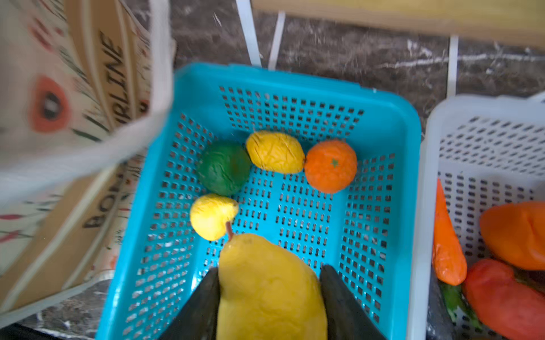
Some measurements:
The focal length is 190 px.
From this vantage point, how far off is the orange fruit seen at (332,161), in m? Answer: 0.230m.
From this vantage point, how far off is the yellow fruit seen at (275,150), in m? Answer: 0.236m.
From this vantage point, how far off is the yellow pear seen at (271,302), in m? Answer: 0.073m.
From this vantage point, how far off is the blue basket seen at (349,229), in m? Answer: 0.246m.
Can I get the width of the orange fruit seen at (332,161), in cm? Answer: 6.3cm.
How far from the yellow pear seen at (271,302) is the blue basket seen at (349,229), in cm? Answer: 20.1cm.
